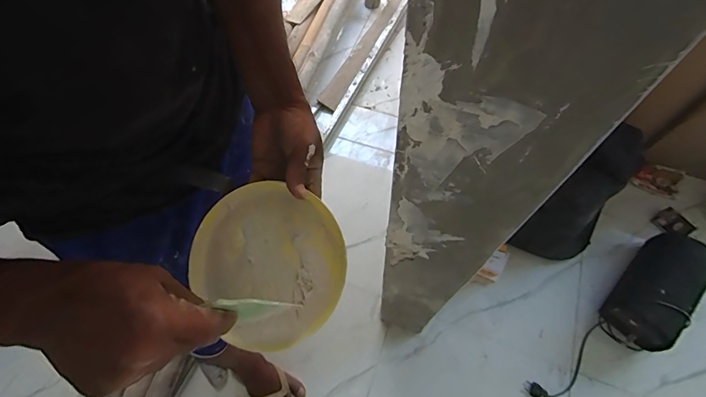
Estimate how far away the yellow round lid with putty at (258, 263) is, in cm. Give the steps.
Edges: (266, 180), (266, 352)
True size ≈ 19.4 cm
Size in the image = 352 - 180 = 172 px
Focal length ≈ 380 px
Depth = focal length * true size / size in the image = 380 * 19.4 / 172 = 42.9 cm
